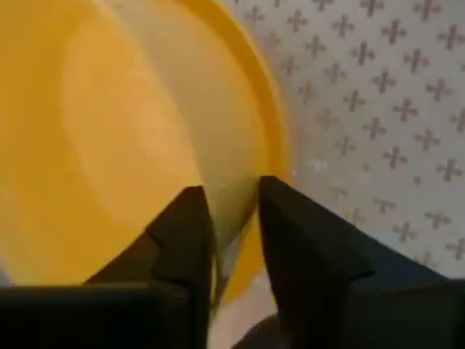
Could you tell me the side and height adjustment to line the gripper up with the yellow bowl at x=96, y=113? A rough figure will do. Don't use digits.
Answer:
Five centimetres to the left / zero centimetres up.
